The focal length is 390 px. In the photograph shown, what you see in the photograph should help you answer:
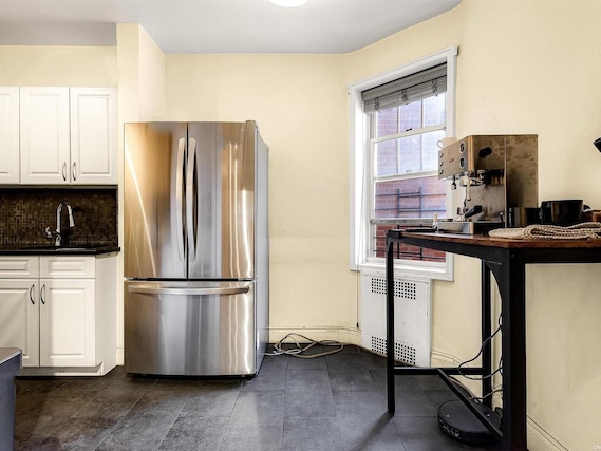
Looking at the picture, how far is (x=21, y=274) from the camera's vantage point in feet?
8.52

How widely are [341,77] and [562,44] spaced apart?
1988mm

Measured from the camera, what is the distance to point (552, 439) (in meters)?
1.68

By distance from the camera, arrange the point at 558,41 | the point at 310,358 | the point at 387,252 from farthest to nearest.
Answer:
the point at 310,358 > the point at 387,252 > the point at 558,41

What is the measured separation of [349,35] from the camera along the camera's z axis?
3.08m

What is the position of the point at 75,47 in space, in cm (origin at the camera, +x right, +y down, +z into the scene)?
(-188, -149, 320)

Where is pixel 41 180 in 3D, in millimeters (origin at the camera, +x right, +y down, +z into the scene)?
(-1968, -345, 2903)

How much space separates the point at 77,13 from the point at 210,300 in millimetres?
2249

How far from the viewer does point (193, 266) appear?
2566 mm

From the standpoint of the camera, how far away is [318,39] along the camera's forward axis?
3.14m

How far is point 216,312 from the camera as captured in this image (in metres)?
2.57

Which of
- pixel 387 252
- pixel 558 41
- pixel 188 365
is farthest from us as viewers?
pixel 188 365

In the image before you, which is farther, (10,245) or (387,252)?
(10,245)

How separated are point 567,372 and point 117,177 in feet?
9.74

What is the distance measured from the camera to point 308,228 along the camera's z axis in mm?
3422

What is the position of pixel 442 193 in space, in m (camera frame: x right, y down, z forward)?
(1.06, -0.24, 2.92)

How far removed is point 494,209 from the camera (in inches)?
67.7

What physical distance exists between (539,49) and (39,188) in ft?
11.7

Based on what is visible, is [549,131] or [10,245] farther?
[10,245]

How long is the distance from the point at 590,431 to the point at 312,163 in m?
2.54

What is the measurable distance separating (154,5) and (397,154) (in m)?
2.11

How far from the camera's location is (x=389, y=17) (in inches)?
111

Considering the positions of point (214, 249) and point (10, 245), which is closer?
point (214, 249)
